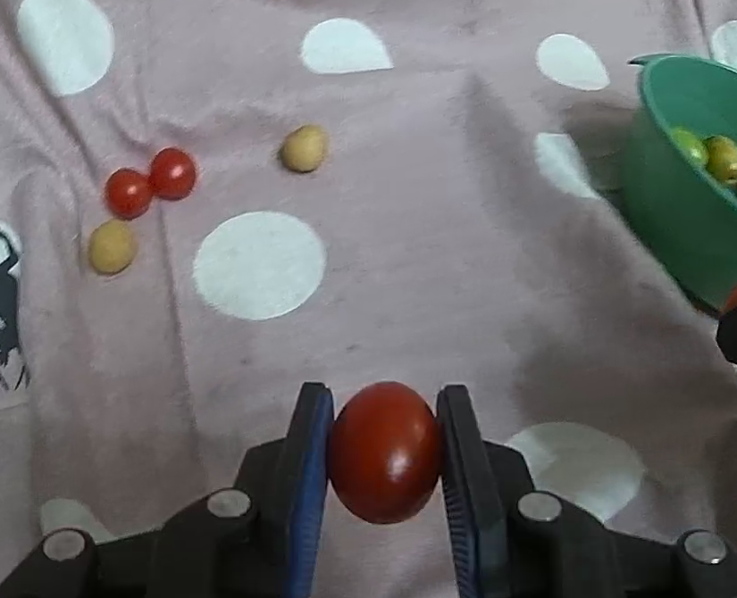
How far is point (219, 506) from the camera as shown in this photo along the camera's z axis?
3.17 inches

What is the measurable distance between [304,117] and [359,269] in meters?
0.109

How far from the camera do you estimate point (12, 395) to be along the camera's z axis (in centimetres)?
22.4

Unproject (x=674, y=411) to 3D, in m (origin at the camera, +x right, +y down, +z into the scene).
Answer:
(0.135, 0.052, 0.213)

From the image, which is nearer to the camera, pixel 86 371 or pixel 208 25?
pixel 86 371

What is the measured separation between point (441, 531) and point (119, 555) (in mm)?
147

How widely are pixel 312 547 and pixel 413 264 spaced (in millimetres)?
212

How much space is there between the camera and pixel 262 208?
0.304m

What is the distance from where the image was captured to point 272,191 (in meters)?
0.311

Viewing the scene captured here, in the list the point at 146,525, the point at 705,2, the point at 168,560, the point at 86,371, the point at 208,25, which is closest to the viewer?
the point at 168,560

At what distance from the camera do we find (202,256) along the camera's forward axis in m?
0.281

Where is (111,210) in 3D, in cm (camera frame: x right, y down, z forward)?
(-14.7, -4.9, 28.5)

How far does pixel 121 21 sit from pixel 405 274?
233mm

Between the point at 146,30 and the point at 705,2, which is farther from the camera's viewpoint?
the point at 705,2

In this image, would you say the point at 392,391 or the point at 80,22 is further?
the point at 80,22

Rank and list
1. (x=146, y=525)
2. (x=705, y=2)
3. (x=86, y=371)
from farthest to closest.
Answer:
(x=705, y=2)
(x=86, y=371)
(x=146, y=525)

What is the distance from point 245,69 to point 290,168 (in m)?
0.076

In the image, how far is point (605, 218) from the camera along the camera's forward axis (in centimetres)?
26.6

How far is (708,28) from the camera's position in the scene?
41.9 cm

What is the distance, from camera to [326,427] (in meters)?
0.110

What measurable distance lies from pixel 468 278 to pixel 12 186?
25.4cm

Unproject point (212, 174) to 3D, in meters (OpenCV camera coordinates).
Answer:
(-0.095, -0.074, 0.315)

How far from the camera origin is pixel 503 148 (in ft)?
1.023
